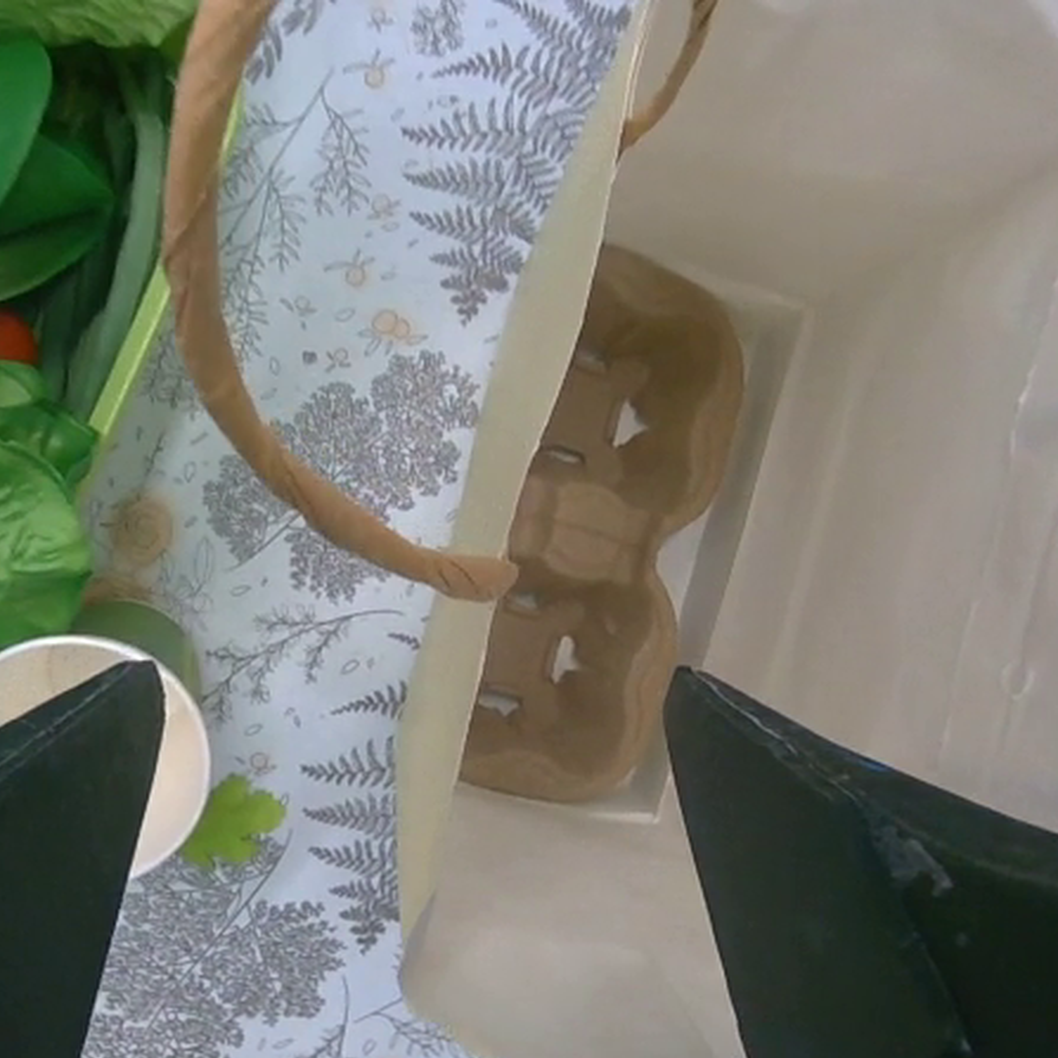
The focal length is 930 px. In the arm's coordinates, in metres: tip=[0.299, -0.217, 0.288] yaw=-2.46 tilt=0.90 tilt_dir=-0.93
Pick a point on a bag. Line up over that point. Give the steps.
Bag: at (931, 202)
Spot straight below the gripper: (392, 627)
Error right in the picture ≈ 0.143 m
Error up in the picture ≈ 0.122 m
Picture right, in the arm's axes = (cos(yaw), sin(yaw)) = (cos(-2.46), sin(-2.46)) = (-0.777, -0.630)
Picture up, in the arm's axes = (-sin(yaw), cos(yaw)) = (0.630, -0.777)
Move = error right × picture right + error up × picture up = 0.143 × (-0.777, -0.630) + 0.122 × (0.630, -0.777) = (-0.034, -0.185) m
Goal = tip + move = (0.299, -0.217) + (-0.034, -0.185) = (0.265, -0.402) m
Length of the move = √((-0.034)² + (-0.185)²) = 0.188 m
Lined up to begin with (within 0.02 m)? 0.188 ≥ 0.02, so no
